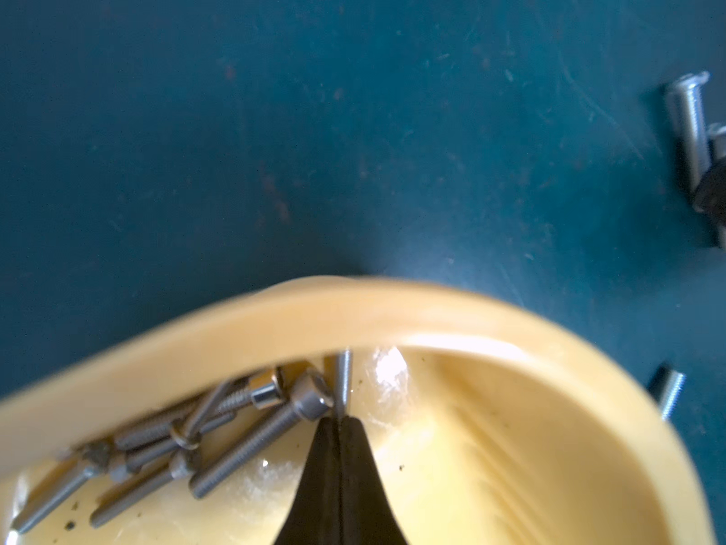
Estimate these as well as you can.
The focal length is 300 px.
What's the z-distance of pixel (321, 50) from the camera? approx. 0.080 m
Are the camera and pixel (274, 455) separated by more than 0.2 m? (yes/no) no
Distance between pixel (17, 133) and pixel (126, 315) please approx. 0.049 m
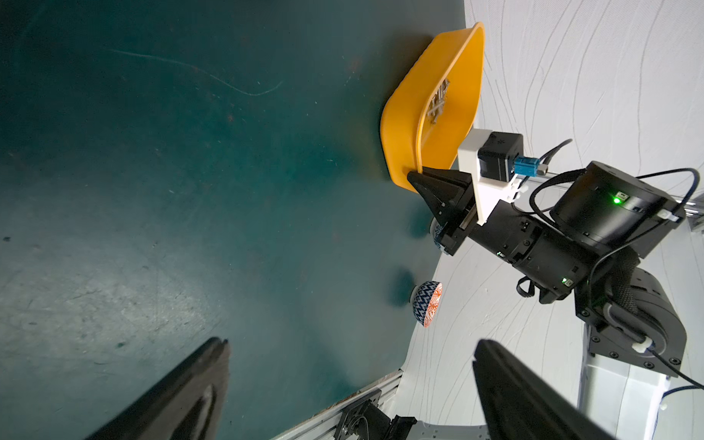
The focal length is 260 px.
What's the z-distance of pixel (296, 235) from the camera? approx. 0.265 m
Are the camera and pixel (655, 102) separated by more than 0.2 m? (yes/no) yes
Distance between pixel (318, 314) and pixel (296, 235) please approx. 0.126 m
